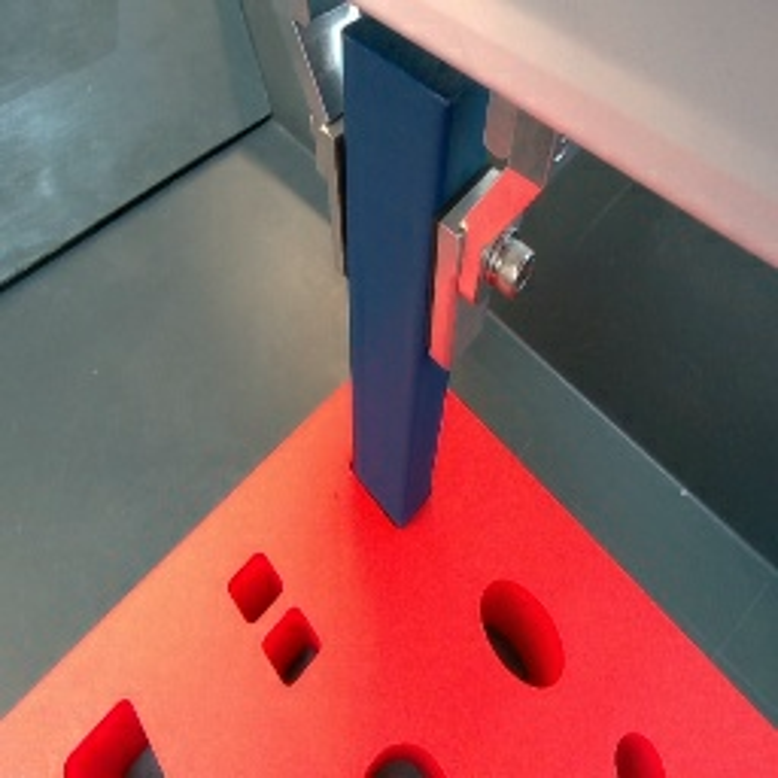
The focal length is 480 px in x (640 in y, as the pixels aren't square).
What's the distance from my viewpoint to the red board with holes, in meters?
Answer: Its depth is about 0.209 m.
